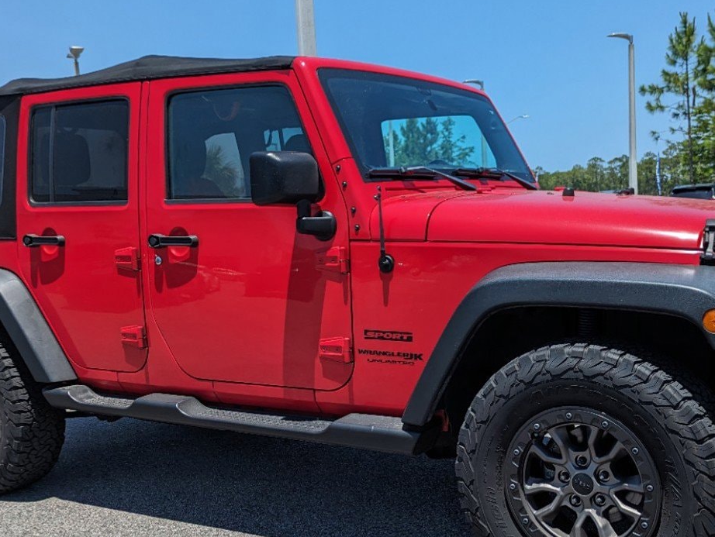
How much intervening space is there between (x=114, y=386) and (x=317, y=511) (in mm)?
1104

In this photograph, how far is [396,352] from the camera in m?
3.46

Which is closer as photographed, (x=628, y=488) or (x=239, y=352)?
(x=628, y=488)

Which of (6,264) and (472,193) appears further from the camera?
(6,264)

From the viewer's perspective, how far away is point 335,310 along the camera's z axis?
3.58 m

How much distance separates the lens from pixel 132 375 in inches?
169

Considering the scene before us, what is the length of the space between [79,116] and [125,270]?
80 cm

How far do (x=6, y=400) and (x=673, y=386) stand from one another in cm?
314

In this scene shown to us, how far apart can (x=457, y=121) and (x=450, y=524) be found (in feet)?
5.93

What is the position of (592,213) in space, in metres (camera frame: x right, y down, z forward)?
(0.79, -0.18, 3.15)

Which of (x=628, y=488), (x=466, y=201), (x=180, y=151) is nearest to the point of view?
(x=628, y=488)

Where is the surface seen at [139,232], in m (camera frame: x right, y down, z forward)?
(-0.93, -0.15, 4.15)

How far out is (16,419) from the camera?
14.9 feet

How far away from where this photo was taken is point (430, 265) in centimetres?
334

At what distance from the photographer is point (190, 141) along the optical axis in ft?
13.3

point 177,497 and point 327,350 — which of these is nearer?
point 327,350

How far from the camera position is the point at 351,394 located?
3597 mm

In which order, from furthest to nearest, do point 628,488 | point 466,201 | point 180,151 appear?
1. point 180,151
2. point 466,201
3. point 628,488

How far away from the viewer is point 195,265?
396cm

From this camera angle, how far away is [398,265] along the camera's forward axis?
341 centimetres

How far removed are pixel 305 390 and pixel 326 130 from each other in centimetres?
100

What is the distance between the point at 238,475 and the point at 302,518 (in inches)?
32.4

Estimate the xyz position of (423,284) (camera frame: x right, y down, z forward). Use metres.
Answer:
(0.23, 0.06, 3.36)
